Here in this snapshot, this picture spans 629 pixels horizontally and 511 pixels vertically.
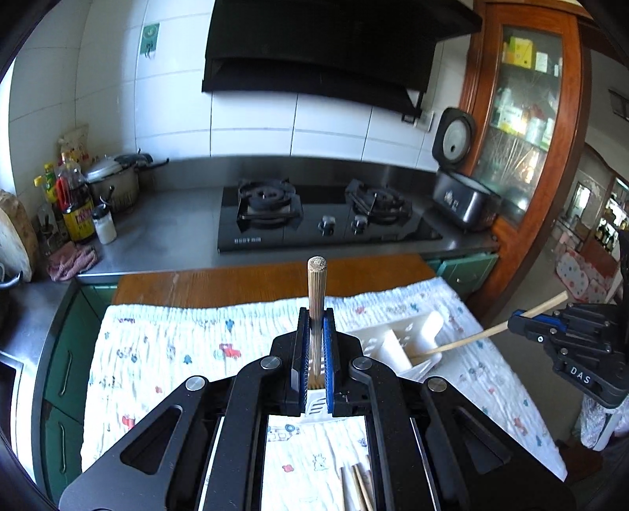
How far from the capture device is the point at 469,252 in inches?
31.54

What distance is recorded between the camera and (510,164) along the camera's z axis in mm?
821

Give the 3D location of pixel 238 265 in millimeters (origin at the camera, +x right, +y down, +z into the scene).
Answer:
(-182, 26, 543)

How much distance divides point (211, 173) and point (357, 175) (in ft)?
2.072

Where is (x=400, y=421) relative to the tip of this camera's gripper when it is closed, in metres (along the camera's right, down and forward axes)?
(0.022, 0.009, -0.081)

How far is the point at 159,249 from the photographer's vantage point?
21.21 inches

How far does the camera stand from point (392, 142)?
1.018 m

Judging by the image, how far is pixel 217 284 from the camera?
46.6 centimetres

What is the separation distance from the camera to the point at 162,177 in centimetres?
79.2

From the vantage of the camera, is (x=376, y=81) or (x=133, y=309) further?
(x=376, y=81)

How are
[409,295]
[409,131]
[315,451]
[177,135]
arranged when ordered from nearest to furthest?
[315,451], [409,295], [177,135], [409,131]

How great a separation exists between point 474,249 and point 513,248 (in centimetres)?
26.1

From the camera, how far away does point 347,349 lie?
0.090m

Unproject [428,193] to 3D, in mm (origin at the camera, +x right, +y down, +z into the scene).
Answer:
(606, -332, 1196)

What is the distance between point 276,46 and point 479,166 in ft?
3.585

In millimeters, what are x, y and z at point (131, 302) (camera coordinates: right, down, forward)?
(-378, 98, 378)

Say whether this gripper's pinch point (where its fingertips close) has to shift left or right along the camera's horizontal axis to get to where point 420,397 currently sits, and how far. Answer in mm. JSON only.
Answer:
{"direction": "right", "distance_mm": 34}

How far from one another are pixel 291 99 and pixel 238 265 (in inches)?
26.54

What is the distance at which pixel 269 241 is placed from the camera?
0.635 meters

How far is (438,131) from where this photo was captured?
858 mm

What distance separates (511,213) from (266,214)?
1.073 meters

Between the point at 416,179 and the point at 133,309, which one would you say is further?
the point at 416,179

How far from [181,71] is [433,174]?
1.288 meters

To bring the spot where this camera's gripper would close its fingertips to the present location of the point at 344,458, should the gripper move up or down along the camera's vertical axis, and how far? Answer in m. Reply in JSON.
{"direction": "down", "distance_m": 0.233}

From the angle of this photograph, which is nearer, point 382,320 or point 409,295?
point 382,320

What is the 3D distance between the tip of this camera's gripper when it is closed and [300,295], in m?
0.352

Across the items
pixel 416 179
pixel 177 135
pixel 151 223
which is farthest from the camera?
pixel 416 179
